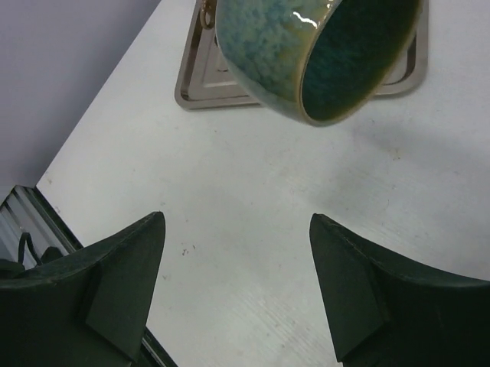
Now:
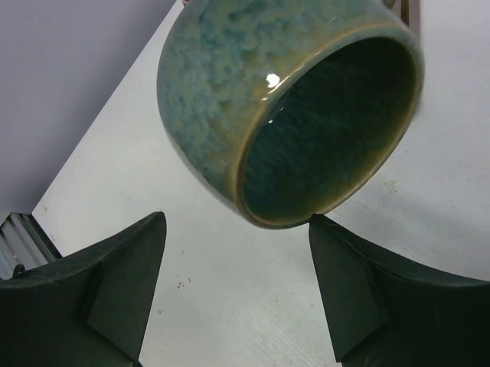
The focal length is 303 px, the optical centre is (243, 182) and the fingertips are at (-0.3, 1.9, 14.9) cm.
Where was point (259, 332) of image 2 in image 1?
[262, 294]
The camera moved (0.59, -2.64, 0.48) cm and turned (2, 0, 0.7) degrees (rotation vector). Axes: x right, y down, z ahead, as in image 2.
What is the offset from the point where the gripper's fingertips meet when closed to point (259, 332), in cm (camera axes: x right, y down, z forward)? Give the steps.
Match in image 1: (262, 294)
Lens distortion: small
With the camera's turn undone = (262, 294) rotated by (-2, 0, -0.7) degrees = (264, 306)
Shift in y = 306 - 332 = -26 px
Pixels from centre = 306 - 182 = 124 px
Depth = (focal length × move down - pixels from centre × move ahead) / shift = (303 × (-2.64) - 124 × 0.48) / (-26) = (-799.92 - 59.52) / (-26) = -859.44 / (-26) = 33.1 cm
Right of the camera ≈ 1.7 cm
Down from the camera ≈ 16.6 cm
Offset = (right, down, depth) - fingertips = (1.7, 16.6, 33.1) - (-0.3, 1.9, 14.9) = (2.0, 14.7, 18.2) cm
Would the fingertips close on that exact spot? no
